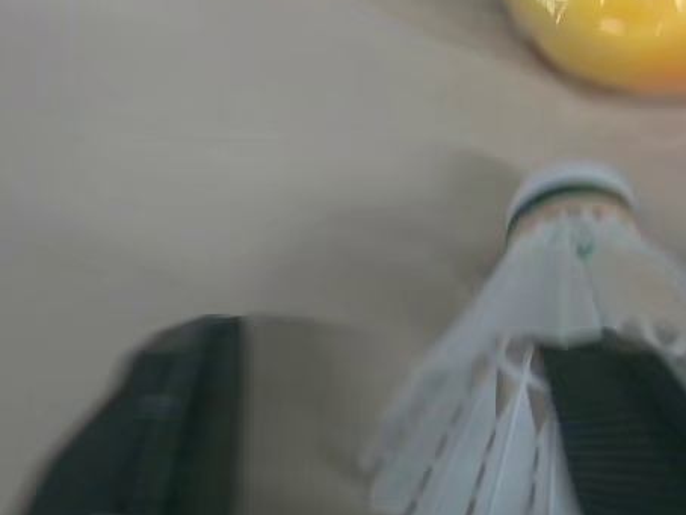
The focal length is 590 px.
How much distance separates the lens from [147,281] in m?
0.104

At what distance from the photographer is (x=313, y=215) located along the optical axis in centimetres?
12.0

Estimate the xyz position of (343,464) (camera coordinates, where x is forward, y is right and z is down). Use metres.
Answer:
(0.092, 0.000, 0.033)

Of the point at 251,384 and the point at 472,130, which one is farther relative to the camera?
the point at 472,130

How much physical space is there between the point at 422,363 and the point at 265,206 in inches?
1.74

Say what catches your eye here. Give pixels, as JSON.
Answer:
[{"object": "shuttlecock", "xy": [541, 290]}]

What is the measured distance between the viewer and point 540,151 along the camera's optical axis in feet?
0.466

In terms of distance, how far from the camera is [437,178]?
0.132 m

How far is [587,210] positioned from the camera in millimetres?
113

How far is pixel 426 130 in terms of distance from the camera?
0.462ft

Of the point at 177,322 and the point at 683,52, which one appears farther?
the point at 683,52

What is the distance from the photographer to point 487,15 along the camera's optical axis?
17.0 cm

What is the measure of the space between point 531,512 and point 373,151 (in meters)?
0.080

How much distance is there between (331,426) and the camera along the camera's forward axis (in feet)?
0.313

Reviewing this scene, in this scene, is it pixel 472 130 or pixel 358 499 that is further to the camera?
pixel 472 130

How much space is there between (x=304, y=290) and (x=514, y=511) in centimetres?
5.1

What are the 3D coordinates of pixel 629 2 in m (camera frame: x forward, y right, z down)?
(0.131, 0.062, -0.056)
